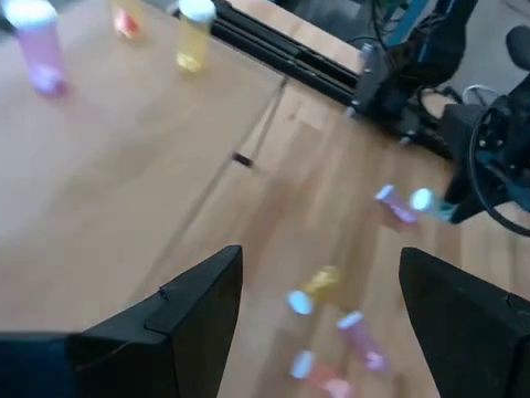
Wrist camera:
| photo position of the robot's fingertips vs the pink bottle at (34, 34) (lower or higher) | Lower |
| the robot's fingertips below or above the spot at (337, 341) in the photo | Above |
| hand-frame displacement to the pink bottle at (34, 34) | Left: 17.8 cm, up: 7.9 cm, forward: 15.2 cm |
